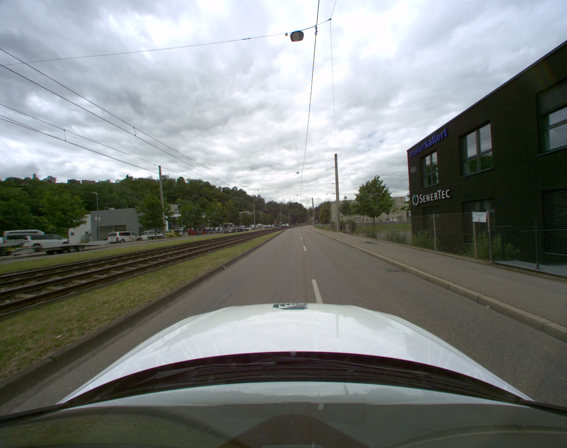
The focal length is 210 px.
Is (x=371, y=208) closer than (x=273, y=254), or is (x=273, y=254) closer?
(x=273, y=254)

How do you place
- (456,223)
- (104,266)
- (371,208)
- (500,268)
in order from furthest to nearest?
(371,208) > (104,266) > (456,223) > (500,268)

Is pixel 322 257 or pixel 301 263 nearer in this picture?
pixel 301 263

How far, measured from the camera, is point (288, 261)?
333 inches

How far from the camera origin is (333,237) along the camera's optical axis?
68.2 feet

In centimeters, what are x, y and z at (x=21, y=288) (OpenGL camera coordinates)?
(-703, -172, -561)

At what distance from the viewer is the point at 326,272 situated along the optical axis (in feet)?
21.6

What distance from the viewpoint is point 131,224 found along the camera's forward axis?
48221 millimetres

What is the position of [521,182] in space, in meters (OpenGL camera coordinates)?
(10.05, 1.70, -9.10)

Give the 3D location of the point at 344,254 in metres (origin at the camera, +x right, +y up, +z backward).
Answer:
(2.75, -1.51, -10.27)

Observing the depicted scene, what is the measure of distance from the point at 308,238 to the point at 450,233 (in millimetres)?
13307

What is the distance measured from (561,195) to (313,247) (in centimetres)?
1033

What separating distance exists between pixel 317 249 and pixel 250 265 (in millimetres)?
5501

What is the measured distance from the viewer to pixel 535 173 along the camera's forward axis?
338 inches

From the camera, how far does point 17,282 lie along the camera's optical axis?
672 cm

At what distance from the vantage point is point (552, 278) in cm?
476

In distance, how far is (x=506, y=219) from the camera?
9.83m

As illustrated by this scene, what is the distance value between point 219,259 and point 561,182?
43.3ft

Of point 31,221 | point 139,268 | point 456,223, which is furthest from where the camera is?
point 31,221

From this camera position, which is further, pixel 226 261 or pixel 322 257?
pixel 322 257

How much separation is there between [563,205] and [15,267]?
2384cm

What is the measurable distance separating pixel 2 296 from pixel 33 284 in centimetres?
142

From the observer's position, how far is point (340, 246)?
1380cm
